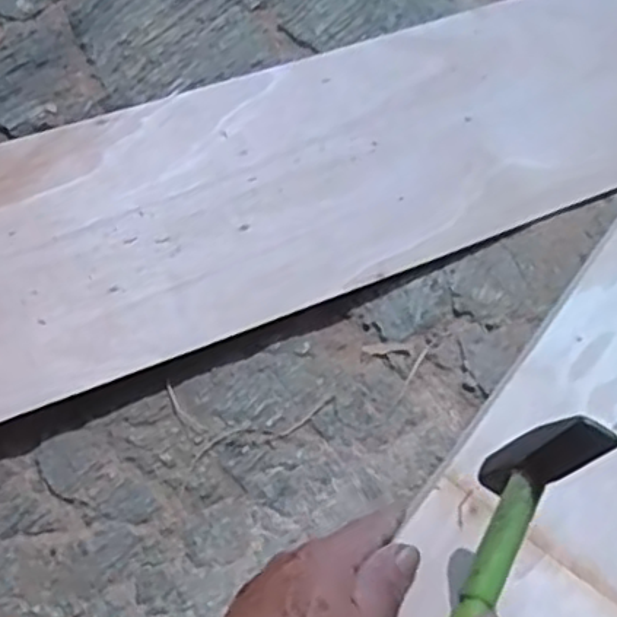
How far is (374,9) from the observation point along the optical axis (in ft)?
2.727

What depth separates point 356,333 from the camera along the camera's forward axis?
655 mm

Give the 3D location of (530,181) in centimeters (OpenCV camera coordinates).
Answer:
(17.7, -10.3, 74.9)

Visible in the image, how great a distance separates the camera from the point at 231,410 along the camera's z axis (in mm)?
595

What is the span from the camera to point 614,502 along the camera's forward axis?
508 millimetres

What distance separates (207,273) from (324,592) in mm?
290

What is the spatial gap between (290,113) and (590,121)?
26.7 cm

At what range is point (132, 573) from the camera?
1.697ft

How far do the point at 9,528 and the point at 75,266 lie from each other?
0.200m

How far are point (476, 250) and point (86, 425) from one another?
1.123 feet

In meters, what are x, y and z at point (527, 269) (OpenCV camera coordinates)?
(0.168, -0.029, 0.710)

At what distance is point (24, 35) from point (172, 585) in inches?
20.16

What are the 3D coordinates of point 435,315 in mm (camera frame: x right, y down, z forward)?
(93, 8, 673)

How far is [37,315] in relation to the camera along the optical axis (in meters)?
0.576

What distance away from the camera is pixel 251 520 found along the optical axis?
0.553m

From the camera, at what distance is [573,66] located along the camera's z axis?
82.8 cm

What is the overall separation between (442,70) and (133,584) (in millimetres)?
530

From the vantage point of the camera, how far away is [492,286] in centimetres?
69.5
